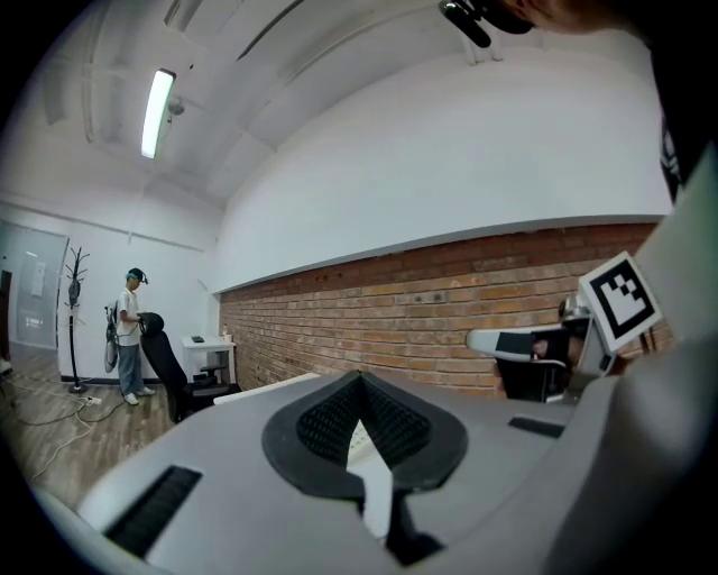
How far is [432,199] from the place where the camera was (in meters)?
0.629

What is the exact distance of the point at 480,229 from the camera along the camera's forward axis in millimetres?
540

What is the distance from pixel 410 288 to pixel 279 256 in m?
0.935

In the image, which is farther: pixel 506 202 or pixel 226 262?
pixel 226 262

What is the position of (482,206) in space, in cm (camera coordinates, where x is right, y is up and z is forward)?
(46.7, 30.8, 52.1)

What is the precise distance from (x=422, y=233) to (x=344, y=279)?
52.0 cm

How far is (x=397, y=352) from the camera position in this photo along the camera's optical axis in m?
0.772

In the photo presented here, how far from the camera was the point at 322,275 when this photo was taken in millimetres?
1098

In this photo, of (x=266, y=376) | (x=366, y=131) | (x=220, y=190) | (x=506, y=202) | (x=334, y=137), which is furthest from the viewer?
(x=220, y=190)

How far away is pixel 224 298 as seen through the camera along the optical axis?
2.237 metres

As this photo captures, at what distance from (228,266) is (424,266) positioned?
2.286 metres

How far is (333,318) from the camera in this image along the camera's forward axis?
1.005 meters

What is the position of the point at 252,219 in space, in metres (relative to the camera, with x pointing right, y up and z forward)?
(-1.160, 0.743, 1.600)

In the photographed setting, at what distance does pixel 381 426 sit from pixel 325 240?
3.045ft

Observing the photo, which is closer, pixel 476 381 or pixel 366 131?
pixel 476 381

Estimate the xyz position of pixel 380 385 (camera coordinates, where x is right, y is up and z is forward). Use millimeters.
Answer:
(13, -57, 90)

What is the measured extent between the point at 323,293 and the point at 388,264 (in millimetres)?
466

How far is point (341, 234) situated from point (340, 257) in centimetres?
12.8

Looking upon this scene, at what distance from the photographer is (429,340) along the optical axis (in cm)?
70.3

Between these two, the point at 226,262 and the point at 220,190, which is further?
the point at 220,190

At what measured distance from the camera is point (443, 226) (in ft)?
1.957

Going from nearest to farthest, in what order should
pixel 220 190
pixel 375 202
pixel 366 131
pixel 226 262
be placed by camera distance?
pixel 375 202
pixel 366 131
pixel 226 262
pixel 220 190

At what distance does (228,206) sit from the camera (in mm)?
2502
